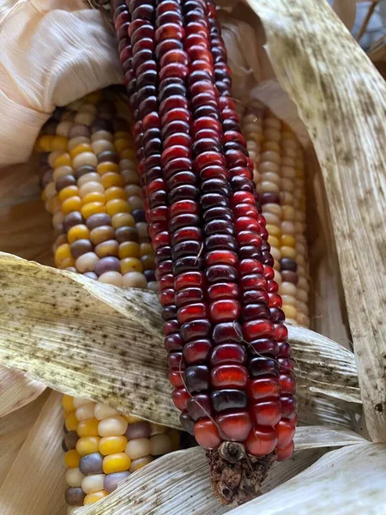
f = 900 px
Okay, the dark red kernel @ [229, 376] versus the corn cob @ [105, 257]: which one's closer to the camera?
the dark red kernel
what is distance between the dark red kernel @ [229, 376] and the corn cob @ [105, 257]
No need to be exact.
0.07 meters
